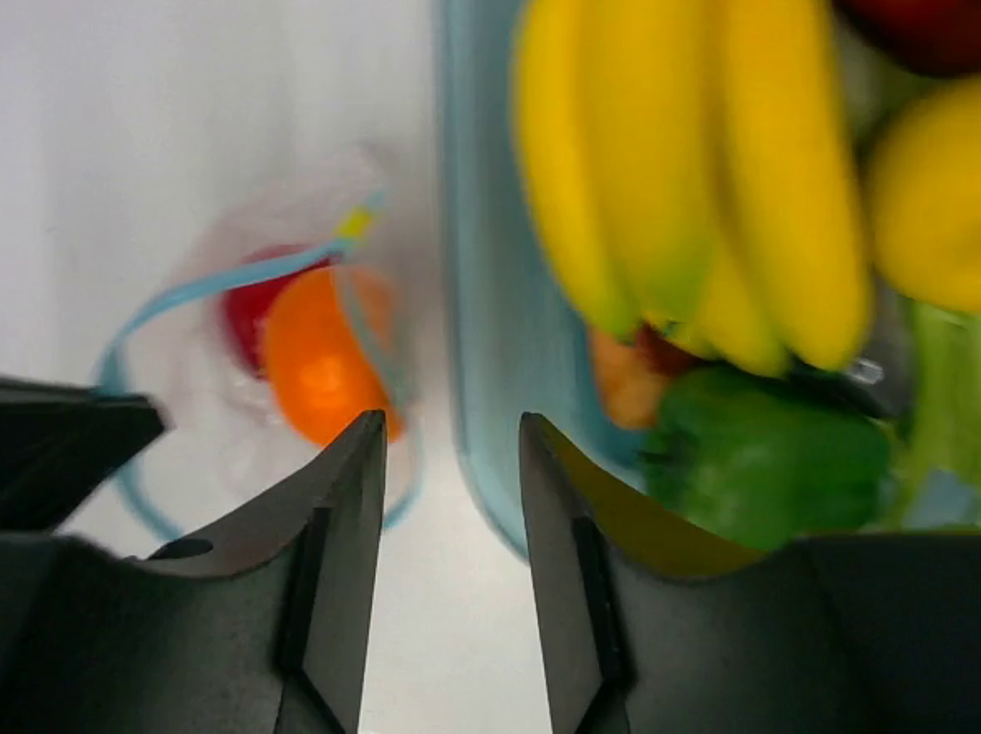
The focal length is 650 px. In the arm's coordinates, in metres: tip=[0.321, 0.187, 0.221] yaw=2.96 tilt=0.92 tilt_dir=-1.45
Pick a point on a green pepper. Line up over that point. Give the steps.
Green pepper: at (766, 462)
Going straight down, the gripper lands at: (593, 380)
Error right in the image ~ 0.073 m
Error up in the image ~ -0.025 m
Image right, in the arm's axes = (cos(yaw), sin(yaw)) = (cos(2.96), sin(2.96)) = (-0.984, 0.181)
Image up, in the arm's axes = (-sin(yaw), cos(yaw)) = (-0.181, -0.984)
Move = error right * image right + error up * image up = 0.073 * (-0.984, 0.181) + (-0.025) * (-0.181, -0.984) = (-0.067, 0.038) m
Goal = tip + move = (0.321, 0.187) + (-0.067, 0.038) = (0.254, 0.225) m
Distance to move = sqrt((-0.067)**2 + 0.038**2) = 0.077 m
Lined up already (within 0.02 m)? 0.077 >= 0.02, so no
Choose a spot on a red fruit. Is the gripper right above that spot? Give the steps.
Red fruit: at (244, 305)
Going straight down, the gripper lands at: (593, 380)
Error right in the image ~ -0.160 m
Error up in the image ~ 0.039 m
Image right, in the arm's axes = (cos(yaw), sin(yaw)) = (cos(2.96), sin(2.96)) = (-0.984, 0.181)
Image up, in the arm's axes = (-sin(yaw), cos(yaw)) = (-0.181, -0.984)
Move = error right * image right + error up * image up = -0.160 * (-0.984, 0.181) + 0.039 * (-0.181, -0.984) = (0.150, -0.067) m
Goal = tip + move = (0.321, 0.187) + (0.150, -0.067) = (0.471, 0.120) m
Distance to move = sqrt(0.150**2 + (-0.067)**2) = 0.164 m
Lined up (within 0.02 m)? 0.164 >= 0.02, so no
